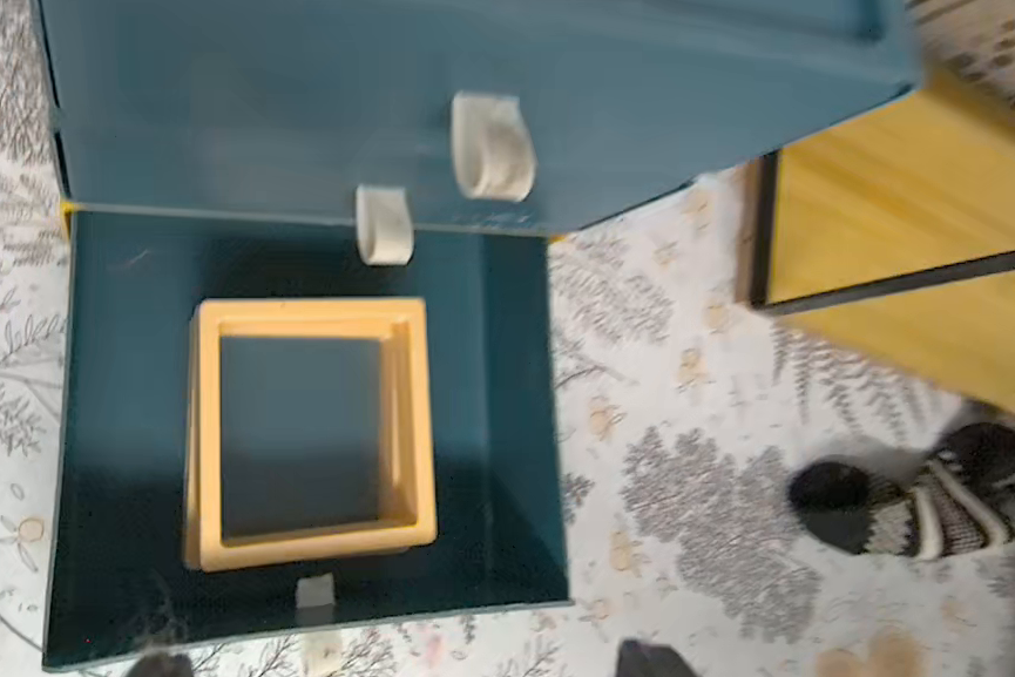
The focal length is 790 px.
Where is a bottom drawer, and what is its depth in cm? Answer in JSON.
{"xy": [133, 598], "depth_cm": 29.8}
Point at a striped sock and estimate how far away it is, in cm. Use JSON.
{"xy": [1001, 481], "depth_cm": 45.3}
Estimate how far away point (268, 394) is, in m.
0.332
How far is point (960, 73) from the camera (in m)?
0.516
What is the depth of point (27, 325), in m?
0.307
